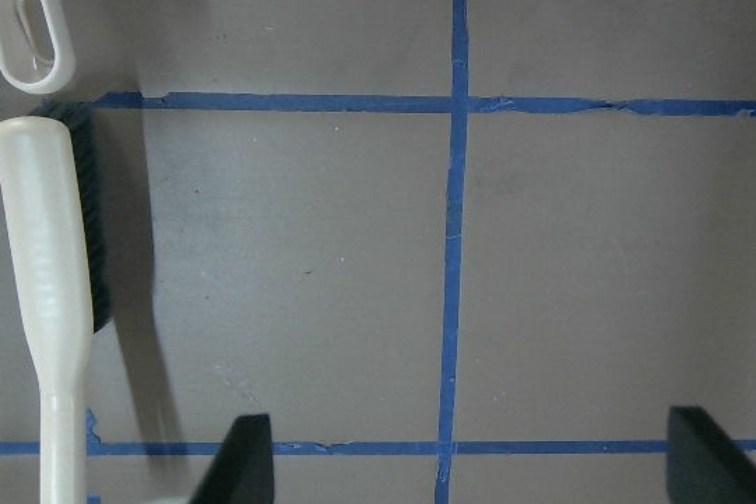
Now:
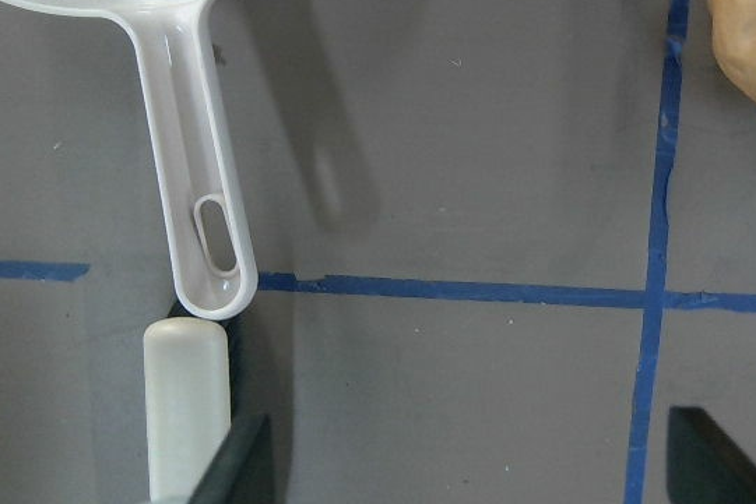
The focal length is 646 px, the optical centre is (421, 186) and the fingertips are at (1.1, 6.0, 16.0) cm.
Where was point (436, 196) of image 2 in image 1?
[263, 15]
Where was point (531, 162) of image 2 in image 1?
out of view
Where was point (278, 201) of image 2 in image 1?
[120, 25]
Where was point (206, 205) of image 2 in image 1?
[28, 1]
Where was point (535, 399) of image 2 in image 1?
[363, 197]
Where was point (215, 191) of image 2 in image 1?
out of view
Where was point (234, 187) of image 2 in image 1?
out of view
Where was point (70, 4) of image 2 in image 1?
out of view
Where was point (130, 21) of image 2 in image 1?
out of view
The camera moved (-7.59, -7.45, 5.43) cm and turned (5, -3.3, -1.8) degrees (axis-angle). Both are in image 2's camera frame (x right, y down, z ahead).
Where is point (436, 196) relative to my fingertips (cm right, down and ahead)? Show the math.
Match in image 1: (263, 15)
Lens distortion: small
Corrected for the turn = (263, 15) rotated by (-5, 3.3, 1.8) degrees = (309, 72)
Shift in x = 309 − 436 = -127 px
Pixels from centre = 309 − 421 = -112 px
Depth = (focal length × move right − pixels from centre × move ahead) ÷ shift = (646 × (-7.59) − (-112) × 5.43) ÷ (-127) = (-4903.14 − (-608.16)) ÷ (-127) = -4294.98 ÷ (-127) = 33.8 cm
Right of the camera = (x − centre x) × depth ÷ focal length = (436 − 421) × 33.8 ÷ 646 = 0.8 cm
Down from the camera = (y − centre y) × depth ÷ focal length = (196 − 186) × 33.8 ÷ 646 = 0.5 cm
Offset = (right, down, depth) − fingertips = (0.8, 0.5, 33.8) − (1.1, 6.0, 16.0) = (-0.3, -5.5, 17.8) cm
Would closing now pinch that exact spot? no
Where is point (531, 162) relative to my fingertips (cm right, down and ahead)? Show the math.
Match in image 1: out of view, so can't triangulate
Depth by eye ≈ 33.3 cm
Right of the camera = (x − centre x) × depth ÷ focal length = (531 − 421) × 33.3 ÷ 646 = 5.7 cm
Down from the camera = (y − centre y) × depth ÷ focal length = (162 − 186) × 33.3 ÷ 646 = -1.2 cm
Offset = (right, down, depth) − fingertips = (5.7, -1.2, 33.3) − (1.1, 6.0, 16.0) = (4.6, -7.2, 17.3) cm
Would closing now pinch that exact spot? no
